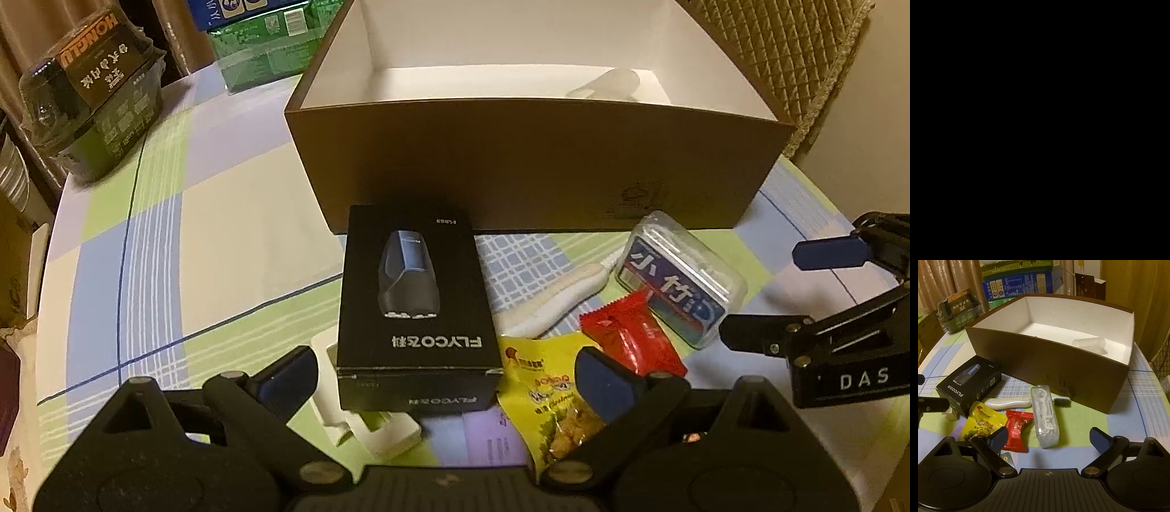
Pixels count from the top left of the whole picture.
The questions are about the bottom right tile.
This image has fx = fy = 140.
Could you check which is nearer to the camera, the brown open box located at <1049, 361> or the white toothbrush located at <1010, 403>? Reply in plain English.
The brown open box sits closer.
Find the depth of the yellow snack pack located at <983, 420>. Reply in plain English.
Roughly 0.242 m.
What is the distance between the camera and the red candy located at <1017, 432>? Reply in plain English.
Somewhere near 0.208 m.
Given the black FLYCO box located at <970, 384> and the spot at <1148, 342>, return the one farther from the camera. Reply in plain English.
I think the spot at <1148, 342>.
